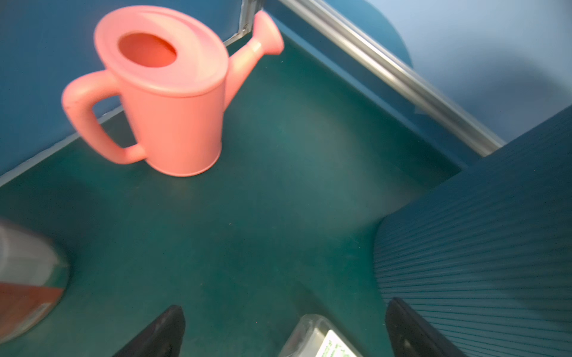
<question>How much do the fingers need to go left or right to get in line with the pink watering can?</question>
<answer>8 centimeters to the left</answer>
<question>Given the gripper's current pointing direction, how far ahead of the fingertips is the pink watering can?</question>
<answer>11 centimeters</answer>
